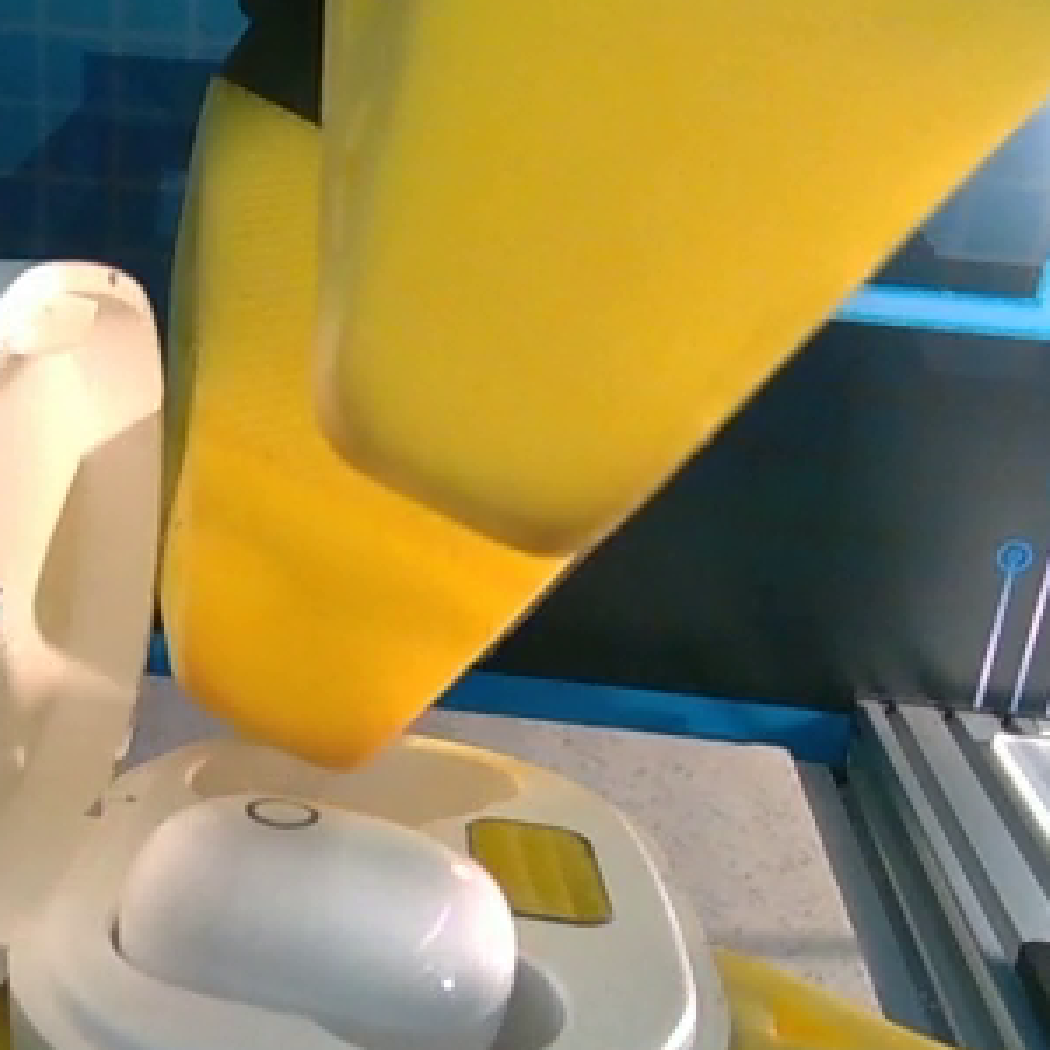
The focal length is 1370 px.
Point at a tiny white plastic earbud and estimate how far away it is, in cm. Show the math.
Position in the image: (327, 915)
Edge pixels: (138, 856), (513, 979)
Span in pixels = sqrt((513 - 138)^2 + (979 - 856)^2) = 395 px
True span ≈ 2.3 cm
Distance from the camera = focal length * true span / span in pixels = 1370 * 2.3 / 395 = 8.0 cm
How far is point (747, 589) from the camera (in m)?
0.704
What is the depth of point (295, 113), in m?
0.109
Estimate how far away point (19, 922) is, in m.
0.083
